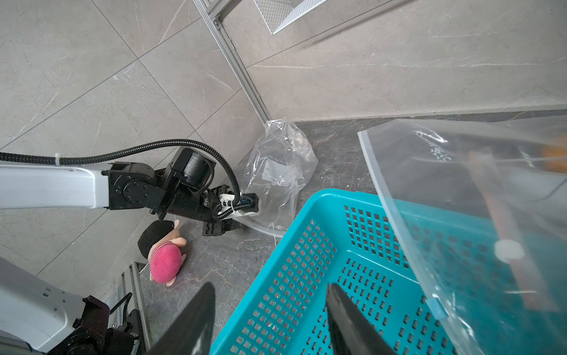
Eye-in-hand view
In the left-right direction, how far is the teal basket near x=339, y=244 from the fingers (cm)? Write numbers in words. right: eleven centimetres
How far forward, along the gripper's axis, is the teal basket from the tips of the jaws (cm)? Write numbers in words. nineteen centimetres
